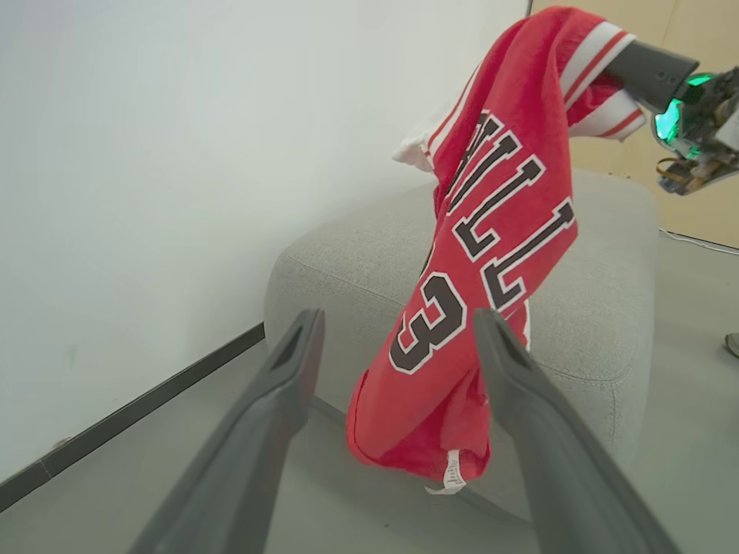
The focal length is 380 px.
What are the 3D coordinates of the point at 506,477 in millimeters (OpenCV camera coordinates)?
(160, 237, 435)

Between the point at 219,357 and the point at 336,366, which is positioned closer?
the point at 336,366

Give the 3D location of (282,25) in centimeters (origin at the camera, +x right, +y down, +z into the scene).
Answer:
(-15.5, -44.8, 66.8)

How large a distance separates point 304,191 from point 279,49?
0.926 feet

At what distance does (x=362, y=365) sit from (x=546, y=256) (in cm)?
36.7

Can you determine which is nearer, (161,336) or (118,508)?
(118,508)

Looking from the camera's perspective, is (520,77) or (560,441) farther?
(520,77)

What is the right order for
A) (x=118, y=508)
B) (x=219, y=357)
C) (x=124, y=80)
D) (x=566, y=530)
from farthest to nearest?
1. (x=219, y=357)
2. (x=118, y=508)
3. (x=124, y=80)
4. (x=566, y=530)

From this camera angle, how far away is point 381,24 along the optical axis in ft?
2.796

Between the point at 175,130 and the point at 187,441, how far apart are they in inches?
20.46

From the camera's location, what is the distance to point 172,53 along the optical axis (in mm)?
551

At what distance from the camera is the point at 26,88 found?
443 mm

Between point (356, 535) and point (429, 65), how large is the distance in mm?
1129

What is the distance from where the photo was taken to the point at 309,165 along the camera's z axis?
844 millimetres

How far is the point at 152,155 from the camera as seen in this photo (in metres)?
0.583

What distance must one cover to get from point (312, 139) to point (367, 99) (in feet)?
0.646

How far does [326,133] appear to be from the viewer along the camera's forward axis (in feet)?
2.778

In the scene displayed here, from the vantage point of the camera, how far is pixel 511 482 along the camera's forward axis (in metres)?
0.432

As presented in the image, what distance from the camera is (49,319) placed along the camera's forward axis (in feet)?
1.814

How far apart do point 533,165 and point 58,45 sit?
569 millimetres

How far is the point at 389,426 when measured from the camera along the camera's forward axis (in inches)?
10.57

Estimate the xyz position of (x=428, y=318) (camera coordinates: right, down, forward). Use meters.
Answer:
(0.035, 0.025, 0.225)

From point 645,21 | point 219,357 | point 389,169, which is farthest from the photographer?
point 645,21
